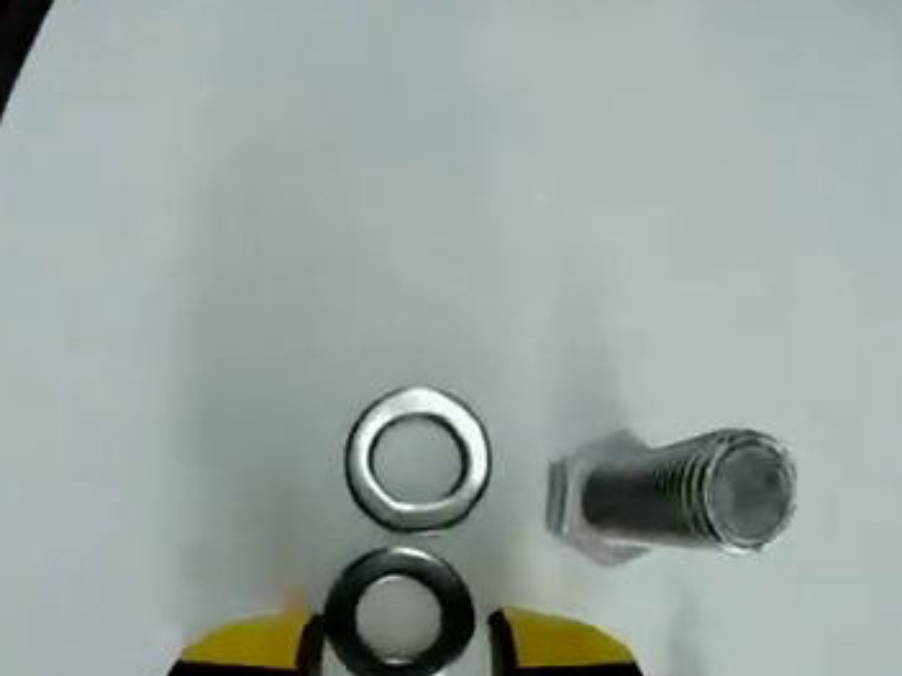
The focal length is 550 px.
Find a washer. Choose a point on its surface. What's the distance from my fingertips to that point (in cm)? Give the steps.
Where the fingertips would meet: pixel (428, 598), depth ≈ 12.8 cm
Washer: pixel (411, 403), depth ≈ 13.6 cm
Ahead = object depth - fingertip depth = 13.6 - 12.8 = 0.8 cm
Right of the fingertips ≈ -0.4 cm
Down from the fingertips ≈ -4.9 cm
Total distance = sqrt(ahead^2 + right^2 + down^2) = sqrt(0.8^2 + (-0.4)^2 + (-4.9)^2) = 5.0 cm
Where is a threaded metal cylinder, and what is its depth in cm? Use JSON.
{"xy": [718, 487], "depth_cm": 6.4}
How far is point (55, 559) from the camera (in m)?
0.13
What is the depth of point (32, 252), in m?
0.16
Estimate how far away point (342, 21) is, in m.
0.17
